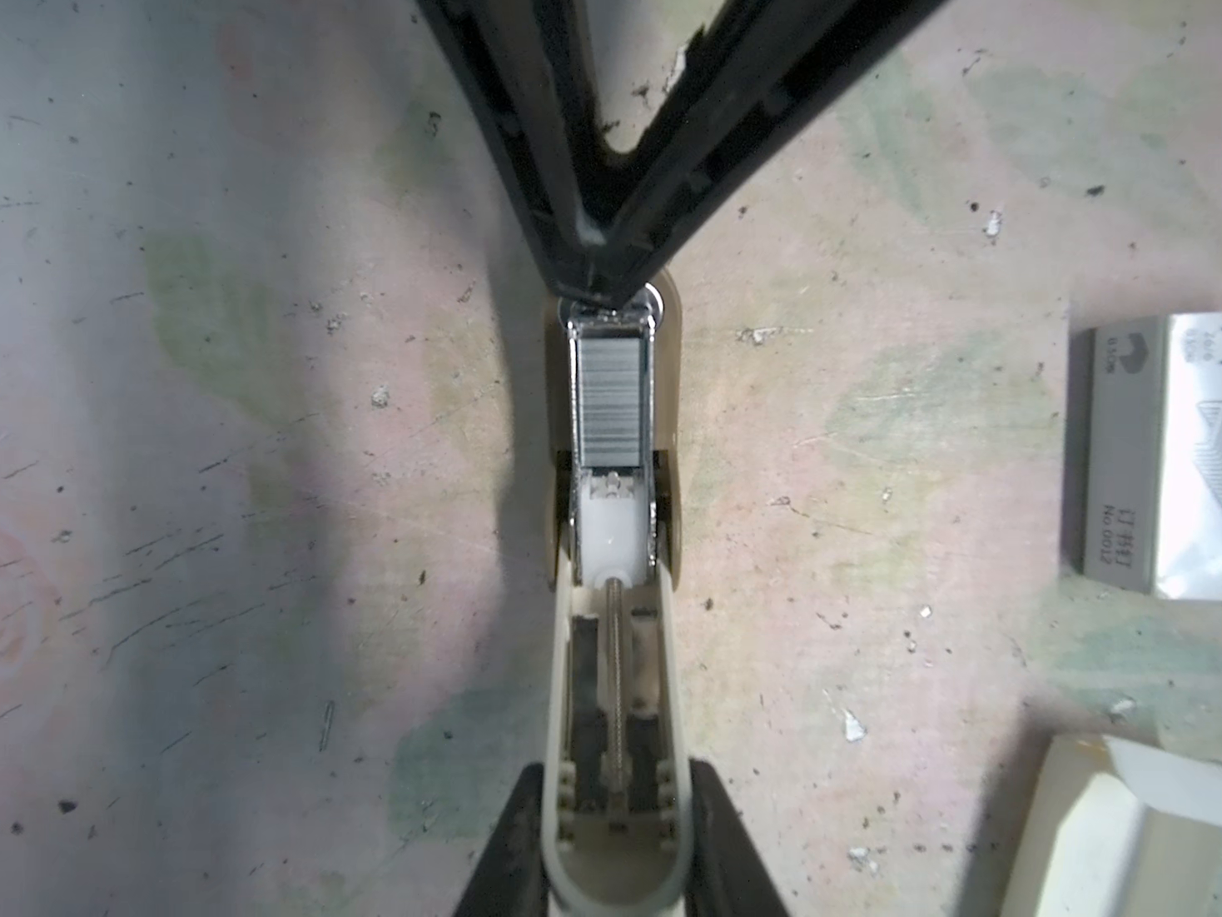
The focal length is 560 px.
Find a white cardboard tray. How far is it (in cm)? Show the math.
Location: (1090, 834)
Edge pixels: (1026, 817), (1219, 870)
Apparent size = sqrt((1219 - 1026)^2 + (870 - 817)^2) = 200 px
True size: about 4.8 cm
Depth = focal length * true size / apparent size = 560 * 4.8 / 200 = 13.4 cm
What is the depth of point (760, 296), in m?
0.129
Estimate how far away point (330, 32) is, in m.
0.129
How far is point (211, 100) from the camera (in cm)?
13.1
